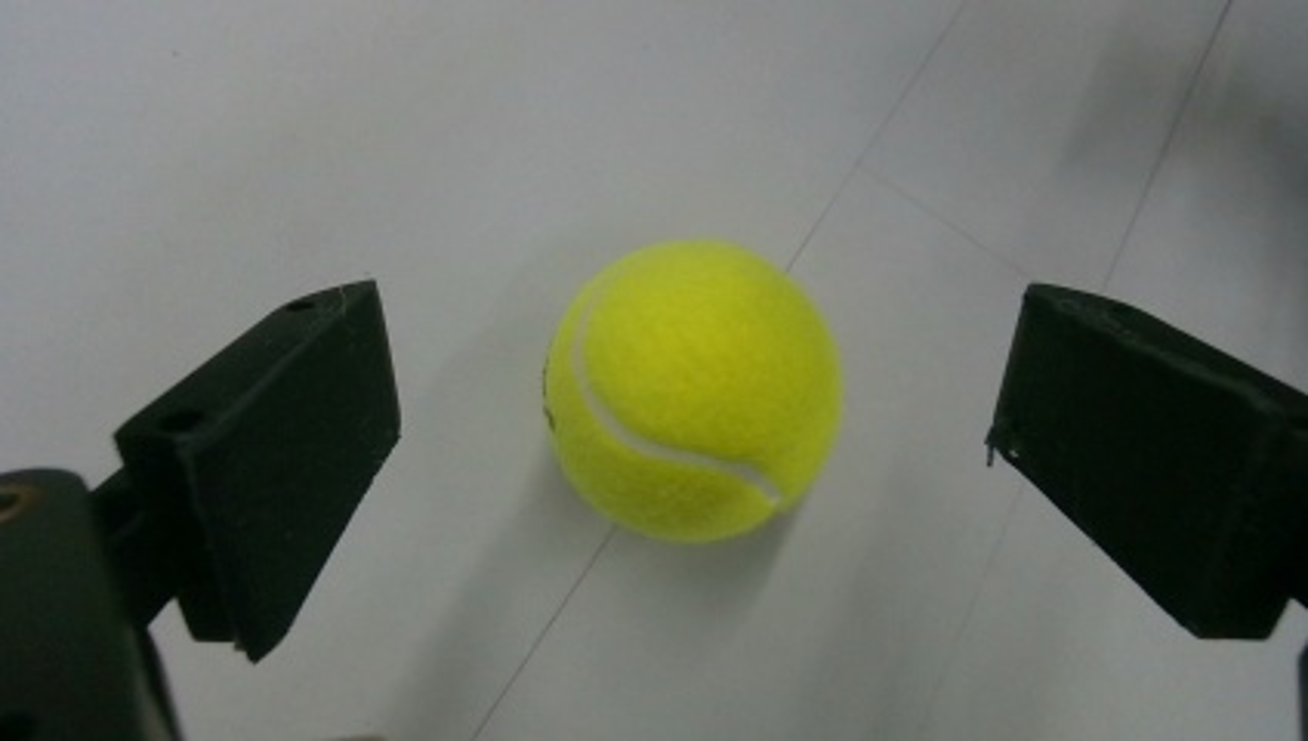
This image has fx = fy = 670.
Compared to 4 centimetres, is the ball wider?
yes
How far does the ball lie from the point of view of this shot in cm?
12.1
